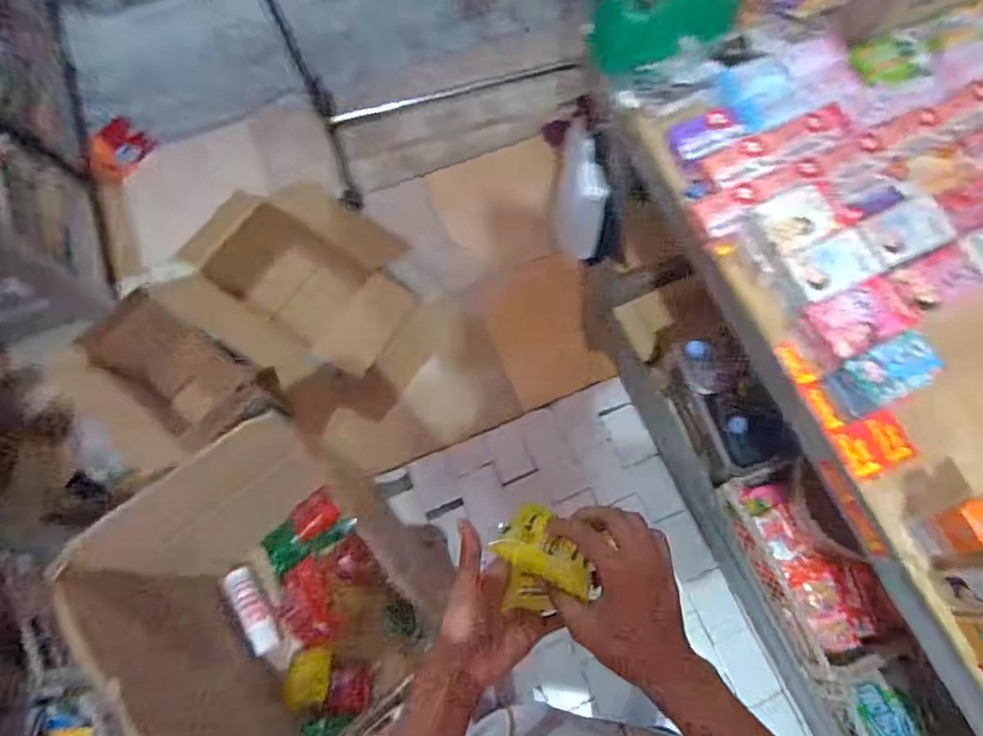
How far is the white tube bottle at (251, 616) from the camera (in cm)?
90.8
